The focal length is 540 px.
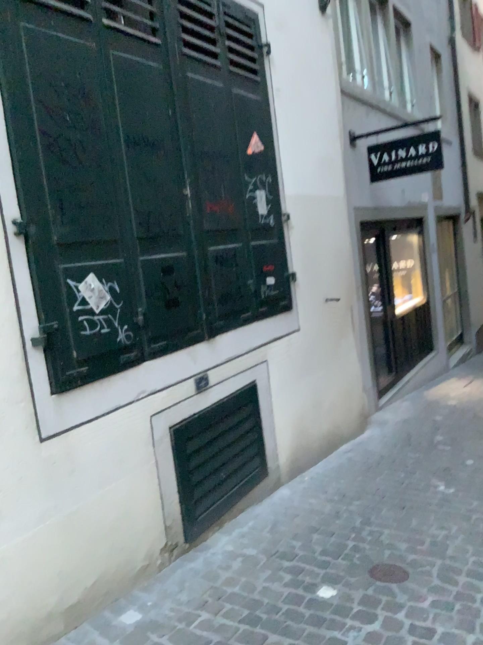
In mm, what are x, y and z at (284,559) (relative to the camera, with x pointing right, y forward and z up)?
(220, 2691, -1218)

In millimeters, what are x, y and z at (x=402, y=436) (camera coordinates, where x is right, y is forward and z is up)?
(1441, 4781, -1069)

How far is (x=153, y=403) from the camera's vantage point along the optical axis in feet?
8.68

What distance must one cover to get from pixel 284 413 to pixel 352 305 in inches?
62.0

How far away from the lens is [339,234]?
468 cm

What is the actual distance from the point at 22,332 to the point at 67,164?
73cm

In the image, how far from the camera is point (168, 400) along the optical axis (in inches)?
108

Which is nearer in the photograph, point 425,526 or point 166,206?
point 166,206

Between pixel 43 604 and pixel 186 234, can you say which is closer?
pixel 43 604

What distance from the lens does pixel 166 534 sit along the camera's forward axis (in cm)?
267

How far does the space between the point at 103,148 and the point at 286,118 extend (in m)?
1.93

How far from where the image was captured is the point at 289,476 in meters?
3.79

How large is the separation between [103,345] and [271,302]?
156 centimetres

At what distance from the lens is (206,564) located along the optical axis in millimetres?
2666

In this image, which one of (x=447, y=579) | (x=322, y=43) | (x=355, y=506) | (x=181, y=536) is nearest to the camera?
(x=447, y=579)

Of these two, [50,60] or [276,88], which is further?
[276,88]

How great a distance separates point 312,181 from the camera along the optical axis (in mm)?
4230

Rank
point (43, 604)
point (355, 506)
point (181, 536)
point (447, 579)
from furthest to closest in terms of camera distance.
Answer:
point (355, 506)
point (181, 536)
point (447, 579)
point (43, 604)

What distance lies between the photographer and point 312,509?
329 cm

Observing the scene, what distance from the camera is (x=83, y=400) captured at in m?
2.28

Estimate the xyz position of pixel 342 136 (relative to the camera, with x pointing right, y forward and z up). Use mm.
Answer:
(909, 4805, 1599)

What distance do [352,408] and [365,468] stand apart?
89cm

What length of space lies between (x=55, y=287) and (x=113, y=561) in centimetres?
123
